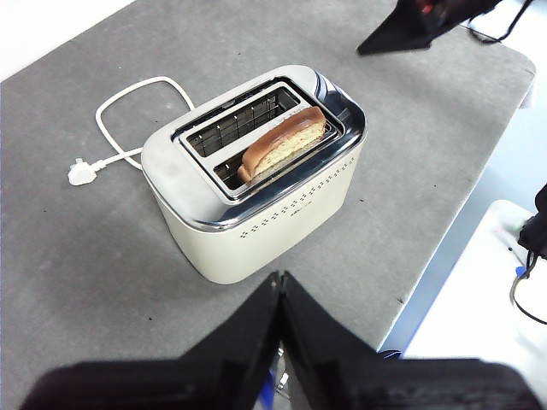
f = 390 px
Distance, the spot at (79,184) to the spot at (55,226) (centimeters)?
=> 7.3 centimeters
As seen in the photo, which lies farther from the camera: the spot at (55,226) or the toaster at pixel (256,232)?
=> the spot at (55,226)
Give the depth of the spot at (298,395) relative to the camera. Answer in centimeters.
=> 9.4 centimeters
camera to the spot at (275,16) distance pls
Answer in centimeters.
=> 82.7 centimeters
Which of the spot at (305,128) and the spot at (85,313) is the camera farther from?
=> the spot at (85,313)
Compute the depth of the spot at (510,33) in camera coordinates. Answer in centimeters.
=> 84.1 centimeters
